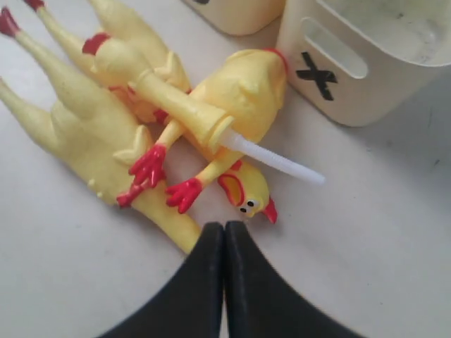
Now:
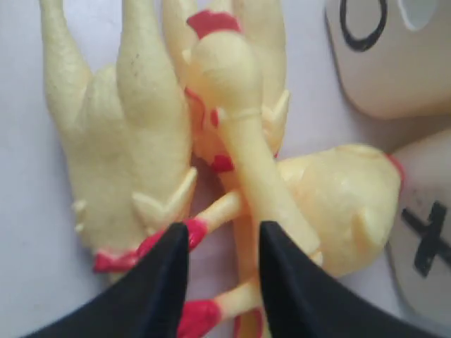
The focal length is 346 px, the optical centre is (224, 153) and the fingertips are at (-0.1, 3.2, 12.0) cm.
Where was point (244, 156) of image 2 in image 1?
[158, 97]
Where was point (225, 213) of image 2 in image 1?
[171, 133]
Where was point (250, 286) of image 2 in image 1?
[215, 162]
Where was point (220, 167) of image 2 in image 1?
[161, 117]
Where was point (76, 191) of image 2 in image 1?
[84, 177]
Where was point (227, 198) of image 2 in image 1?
[168, 126]
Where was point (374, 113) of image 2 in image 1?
[246, 30]
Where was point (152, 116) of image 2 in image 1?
[92, 108]
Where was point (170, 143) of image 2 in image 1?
[114, 117]
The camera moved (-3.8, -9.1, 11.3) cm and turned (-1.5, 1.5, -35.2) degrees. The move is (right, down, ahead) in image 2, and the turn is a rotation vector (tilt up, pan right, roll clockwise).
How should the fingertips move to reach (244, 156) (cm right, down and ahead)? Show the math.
In image 1: (158, 97)
Lens distortion: small
Without the rotation = (158, 97) rotated by (1.5, -1.5, 35.2) degrees = (196, 57)
Shift in y = 57 - 156 = -99 px
Pixels from centre = 57 - 153 = -96 px
Depth = (focal length × move down - pixels from centre × move ahead) / shift = (346 × (-9.1) - (-96) × 11.3) / (-99) = (-3148.6 - (-1084.8)) / (-99) = -2063.8 / (-99) = 20.8 cm
Right of the camera = (x - centre x) × depth / focal length = (244 - 224) × 20.8 / 346 = 1.2 cm
Down from the camera = (y - centre y) × depth / focal length = (156 - 153) × 20.8 / 346 = 0.2 cm
From the fingertips = (right, down, depth) - fingertips = (1.2, 0.2, 20.8) - (-0.1, 3.2, 12.0) = (1.3, -3.0, 8.8) cm
Between the fingers? no
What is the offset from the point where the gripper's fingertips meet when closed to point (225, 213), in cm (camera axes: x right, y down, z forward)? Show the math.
In image 1: (171, 133)
Lens distortion: small
Without the rotation = (171, 133) rotated by (1.5, -1.5, 35.2) degrees = (186, 95)
Shift in y = 95 - 213 = -118 px
Pixels from centre = 95 - 153 = -58 px
Depth = (focal length × move down - pixels from centre × move ahead) / shift = (346 × (-9.1) - (-58) × 11.3) / (-118) = (-3148.6 - (-655.4)) / (-118) = -2493.2 / (-118) = 21.1 cm
Right of the camera = (x - centre x) × depth / focal length = (225 - 224) × 21.1 / 346 = 0.1 cm
Down from the camera = (y - centre y) × depth / focal length = (213 - 153) × 21.1 / 346 = 3.7 cm
From the fingertips = (right, down, depth) - fingertips = (0.1, 3.7, 21.1) - (-0.1, 3.2, 12.0) = (0.2, 0.5, 9.1) cm
Between the fingers? no
